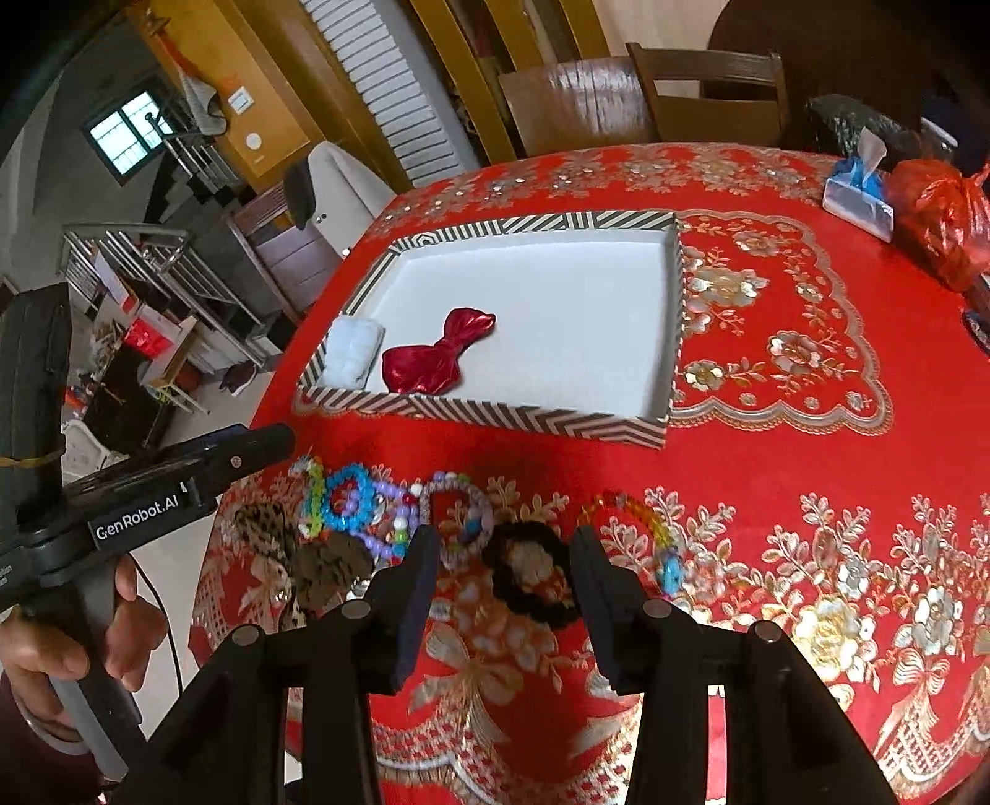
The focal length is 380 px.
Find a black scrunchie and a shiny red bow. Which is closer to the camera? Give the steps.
Black scrunchie: at (555, 613), depth ~ 19.8 cm
Shiny red bow: at (424, 370), depth ~ 29.7 cm
Comparison: 19.8 < 29.7
Closer to the camera: black scrunchie
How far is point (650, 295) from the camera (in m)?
0.283
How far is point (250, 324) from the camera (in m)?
1.930
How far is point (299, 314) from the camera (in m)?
1.018
